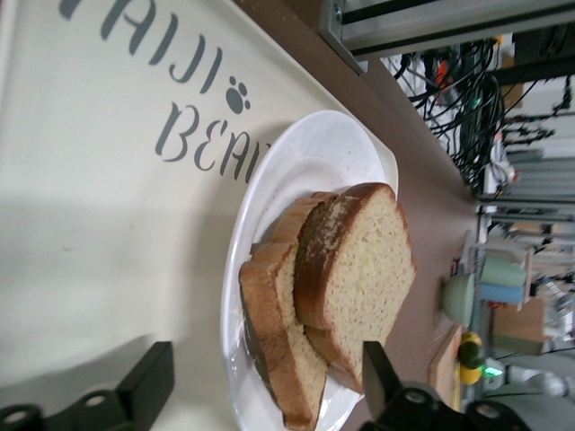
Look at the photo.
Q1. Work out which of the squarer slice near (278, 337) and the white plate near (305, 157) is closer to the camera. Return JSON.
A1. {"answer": "squarer slice"}

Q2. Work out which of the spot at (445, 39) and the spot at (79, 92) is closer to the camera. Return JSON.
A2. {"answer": "spot at (79, 92)"}

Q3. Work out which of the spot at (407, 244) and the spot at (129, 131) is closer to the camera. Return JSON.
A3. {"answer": "spot at (129, 131)"}

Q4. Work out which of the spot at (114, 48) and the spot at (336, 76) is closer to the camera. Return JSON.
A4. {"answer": "spot at (114, 48)"}

